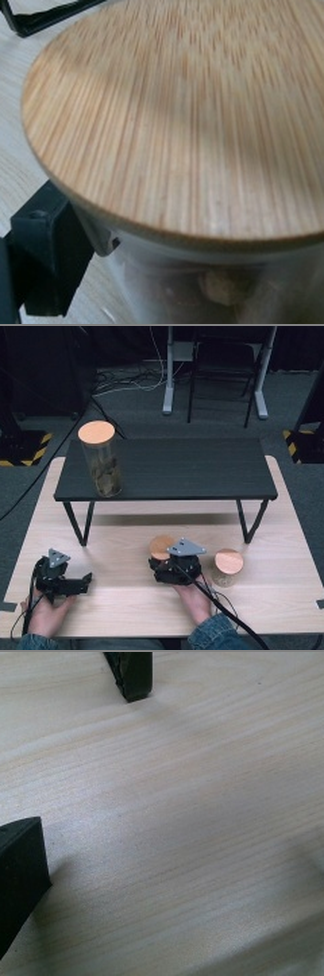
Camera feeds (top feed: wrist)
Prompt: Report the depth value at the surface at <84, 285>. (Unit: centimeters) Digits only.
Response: 12.2

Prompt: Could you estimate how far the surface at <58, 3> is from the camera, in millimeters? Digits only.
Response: 289

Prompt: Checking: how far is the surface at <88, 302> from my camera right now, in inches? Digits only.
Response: 4.6

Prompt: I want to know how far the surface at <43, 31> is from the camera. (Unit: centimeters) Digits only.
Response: 25.6

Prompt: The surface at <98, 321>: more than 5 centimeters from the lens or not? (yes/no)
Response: Yes.

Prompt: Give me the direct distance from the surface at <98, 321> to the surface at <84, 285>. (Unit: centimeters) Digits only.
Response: 1.4

